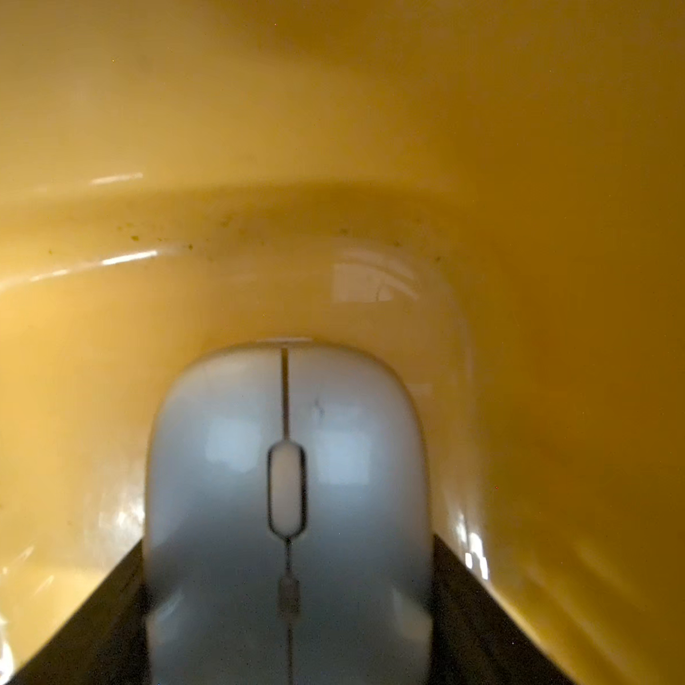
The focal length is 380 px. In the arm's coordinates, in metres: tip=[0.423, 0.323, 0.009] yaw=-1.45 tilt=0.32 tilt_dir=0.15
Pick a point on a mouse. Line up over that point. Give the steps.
Mouse: pixel (285, 451)
Spot straight below the gripper: (297, 554)
Offset right in the picture ≈ -0.003 m
Offset up in the picture ≈ 0.034 m
Picture right, in the arm's axes = (cos(yaw), sin(yaw)) = (cos(-1.45), sin(-1.45)) = (0.121, -0.993)
Picture up, in the arm's axes = (-sin(yaw), cos(yaw)) = (0.993, 0.121)
Move = offset right · picture right + offset up · picture up = -0.003 · (0.121, -0.993) + 0.034 · (0.993, 0.121) = (0.033, 0.007) m
New position = tip + move = (0.423, 0.323) + (0.033, 0.007) = (0.456, 0.330) m
Length of the move = √(0.033² + 0.007²) = 0.034 m
Lined up to begin with (within 0.02 m)? 0.034 ≥ 0.02, so no
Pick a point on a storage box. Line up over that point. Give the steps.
Storage box: pixel (12, 307)
Spot straight below the gripper: (297, 554)
Offset right in the picture ≈ -0.062 m
Offset up in the picture ≈ 0.057 m
Picture right, in the arm's axes = (cos(yaw), sin(yaw)) = (cos(-1.45), sin(-1.45)) = (0.121, -0.993)
Picture up, in the arm's axes = (-sin(yaw), cos(yaw)) = (0.993, 0.121)
Move = offset right · picture right + offset up · picture up = -0.062 · (0.121, -0.993) + 0.057 · (0.993, 0.121) = (0.049, 0.068) m
New position = tip + move = (0.423, 0.323) + (0.049, 0.068) = (0.472, 0.391) m
Length of the move = √(0.049² + 0.068²) = 0.084 m
Lined up to begin with (within 0.02 m)? 0.084 ≥ 0.02, so no
